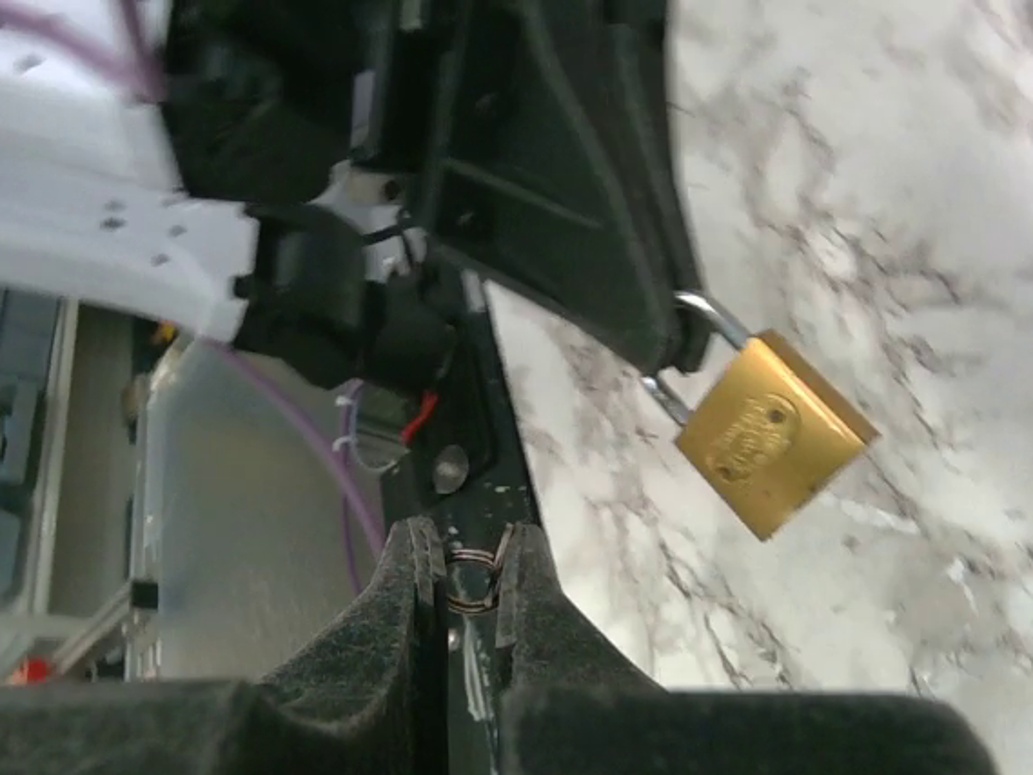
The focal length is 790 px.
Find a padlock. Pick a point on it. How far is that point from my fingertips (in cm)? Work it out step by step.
Where the fingertips would meet: pixel (483, 540), depth ~ 14.9 cm
Padlock: pixel (774, 434), depth ~ 16.2 cm
Forward = object depth - fingertip depth = 16.2 - 14.9 = 1.3 cm
Right of the fingertips ~ 6.0 cm
Down from the fingertips ~ -2.0 cm
Total distance = sqrt(forward**2 + right**2 + down**2) = sqrt(1.3**2 + 6.0**2 + (-2.0)**2) = 6.5 cm
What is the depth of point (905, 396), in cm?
30.0
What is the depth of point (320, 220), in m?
0.44
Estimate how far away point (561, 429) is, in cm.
43.1
